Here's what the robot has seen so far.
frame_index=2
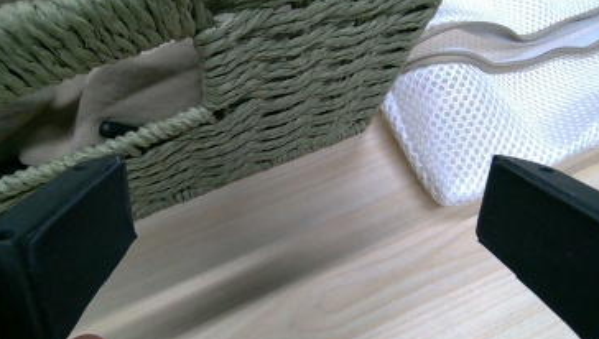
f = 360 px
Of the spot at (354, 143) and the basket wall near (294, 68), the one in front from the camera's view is the basket wall near (294, 68).
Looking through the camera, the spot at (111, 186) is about 3 inches away.
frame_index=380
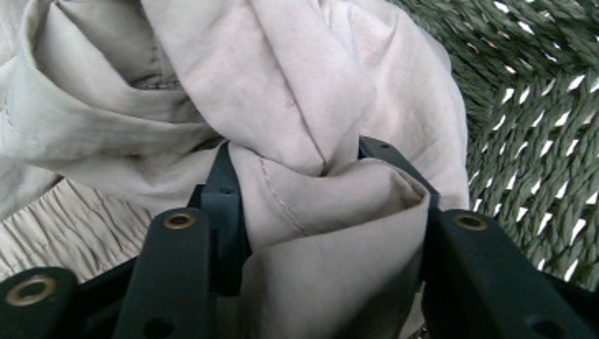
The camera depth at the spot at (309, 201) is 3 inches.
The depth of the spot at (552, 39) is 5 inches.
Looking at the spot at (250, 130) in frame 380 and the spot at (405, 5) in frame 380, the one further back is the spot at (405, 5) in frame 380.
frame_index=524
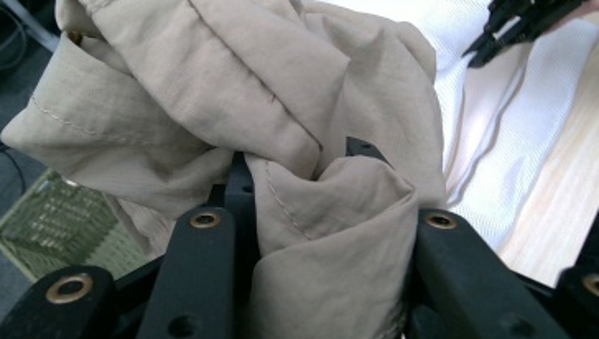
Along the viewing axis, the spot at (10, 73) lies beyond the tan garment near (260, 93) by 59 inches.
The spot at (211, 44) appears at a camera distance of 4 inches.
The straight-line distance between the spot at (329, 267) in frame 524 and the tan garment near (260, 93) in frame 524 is 2 inches.
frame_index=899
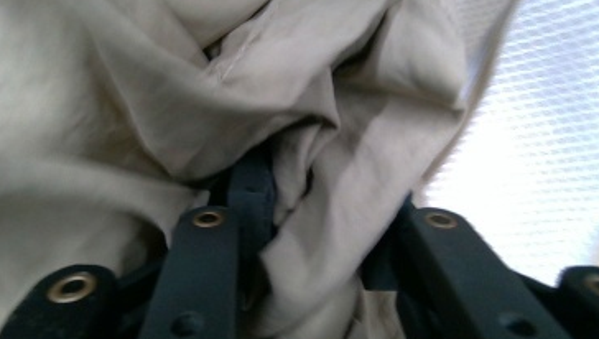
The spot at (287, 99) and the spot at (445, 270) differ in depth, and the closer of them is the spot at (445, 270).
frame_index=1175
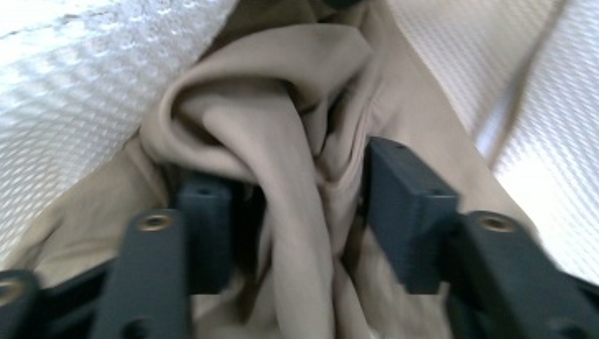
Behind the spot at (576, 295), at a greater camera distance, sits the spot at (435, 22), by 6 inches.
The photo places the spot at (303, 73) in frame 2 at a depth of 5 inches.
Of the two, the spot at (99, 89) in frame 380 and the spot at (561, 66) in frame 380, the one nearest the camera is the spot at (99, 89) in frame 380.
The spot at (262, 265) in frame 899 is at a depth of 3 inches.
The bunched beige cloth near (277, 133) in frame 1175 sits 3 inches from the camera.
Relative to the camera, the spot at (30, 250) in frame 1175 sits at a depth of 3 inches.
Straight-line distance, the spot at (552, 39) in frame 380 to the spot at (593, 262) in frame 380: 3 inches.
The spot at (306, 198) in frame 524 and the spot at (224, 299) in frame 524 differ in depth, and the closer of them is the spot at (224, 299) in frame 524.
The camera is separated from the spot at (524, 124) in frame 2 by 8 inches.
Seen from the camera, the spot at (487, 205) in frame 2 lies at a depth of 4 inches.
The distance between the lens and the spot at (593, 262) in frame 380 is 4 inches.
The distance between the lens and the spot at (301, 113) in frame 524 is 4 inches.
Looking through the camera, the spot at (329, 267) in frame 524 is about 3 inches away.
